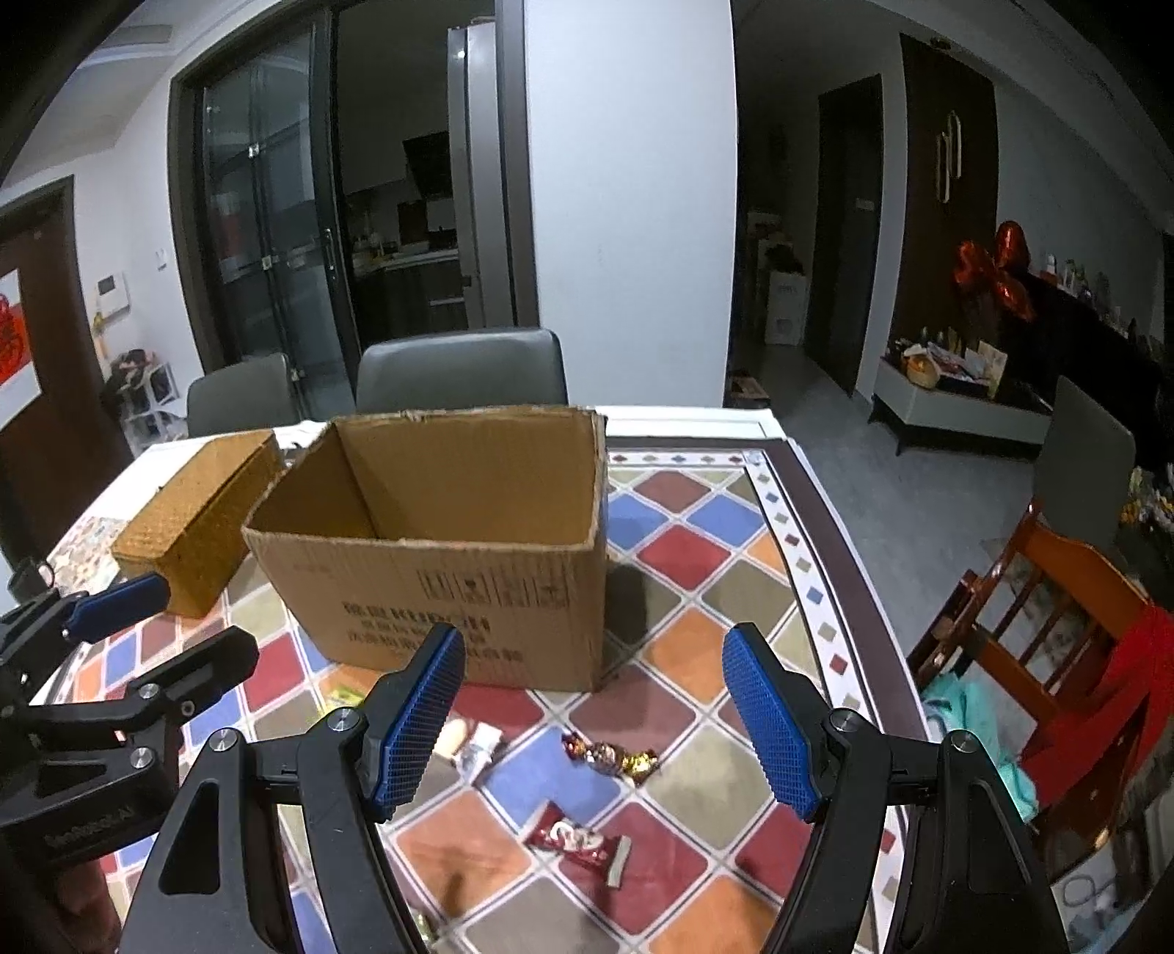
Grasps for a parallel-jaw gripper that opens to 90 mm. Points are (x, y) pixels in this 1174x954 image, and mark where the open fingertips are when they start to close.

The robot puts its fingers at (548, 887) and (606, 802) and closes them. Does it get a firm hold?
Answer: Yes

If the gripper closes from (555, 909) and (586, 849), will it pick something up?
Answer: No

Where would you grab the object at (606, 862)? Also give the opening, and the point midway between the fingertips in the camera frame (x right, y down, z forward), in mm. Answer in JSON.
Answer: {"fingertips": [[559, 873], [595, 816]], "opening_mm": 44, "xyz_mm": [-10, 200, 212]}

